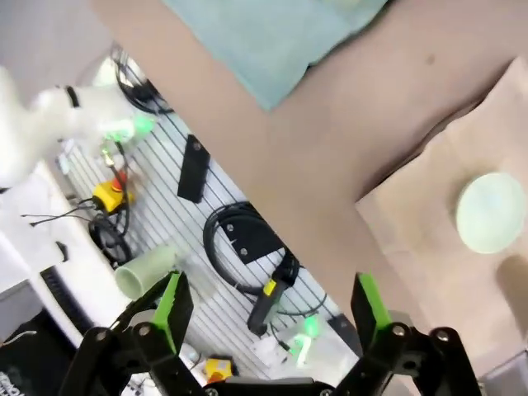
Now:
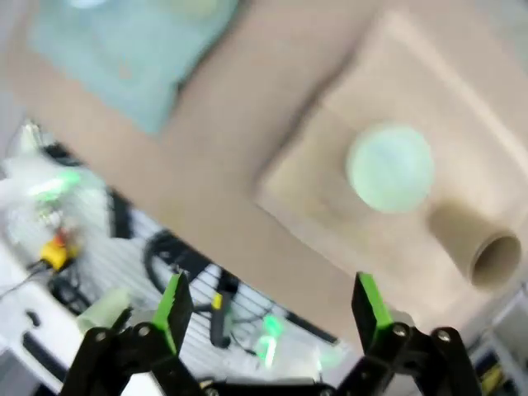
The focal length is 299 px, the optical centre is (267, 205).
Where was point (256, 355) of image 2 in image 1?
[288, 349]
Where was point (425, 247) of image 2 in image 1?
[488, 294]
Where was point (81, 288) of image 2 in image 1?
[125, 236]
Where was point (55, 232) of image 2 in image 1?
[114, 174]
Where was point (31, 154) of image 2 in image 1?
[110, 89]
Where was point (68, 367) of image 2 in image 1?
[83, 309]
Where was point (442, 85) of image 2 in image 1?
out of view
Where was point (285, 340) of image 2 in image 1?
[319, 341]
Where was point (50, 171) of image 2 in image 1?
[125, 111]
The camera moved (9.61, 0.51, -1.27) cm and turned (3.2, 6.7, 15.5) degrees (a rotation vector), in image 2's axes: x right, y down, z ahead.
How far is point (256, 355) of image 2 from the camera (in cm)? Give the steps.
In image 1: (288, 349)
Lens distortion: too large to triangulate
Depth by eye ≈ 66.5 cm
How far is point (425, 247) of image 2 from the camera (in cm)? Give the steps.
In image 1: (488, 294)
Lens distortion: too large to triangulate
Depth by eye ≈ 43.8 cm
